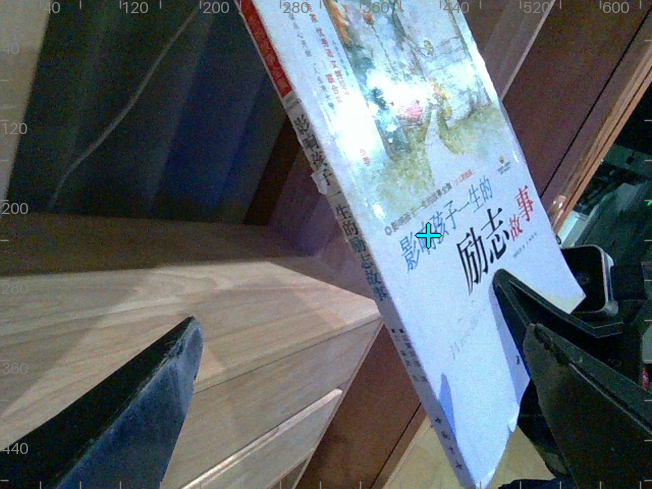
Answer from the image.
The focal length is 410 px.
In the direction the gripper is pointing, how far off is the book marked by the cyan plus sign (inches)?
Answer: I'd say 3 inches.
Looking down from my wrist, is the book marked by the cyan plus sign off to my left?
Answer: No.
